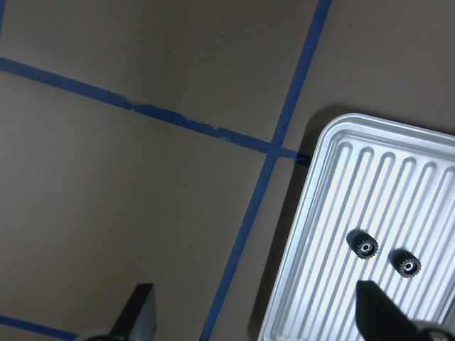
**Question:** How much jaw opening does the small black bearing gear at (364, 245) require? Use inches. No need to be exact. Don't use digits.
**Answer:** one inch

